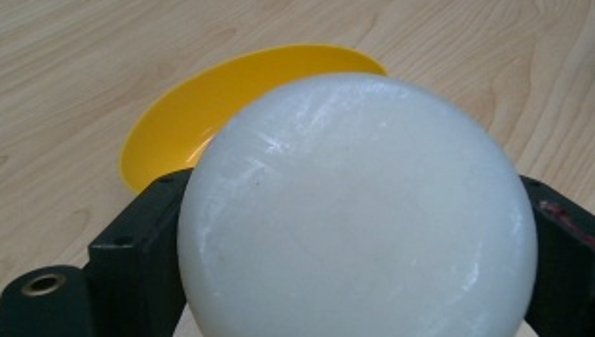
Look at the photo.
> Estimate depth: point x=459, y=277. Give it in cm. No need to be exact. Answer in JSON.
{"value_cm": 7}
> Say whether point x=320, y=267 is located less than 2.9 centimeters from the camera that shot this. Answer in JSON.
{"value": false}
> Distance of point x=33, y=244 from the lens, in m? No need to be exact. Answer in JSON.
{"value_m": 0.21}
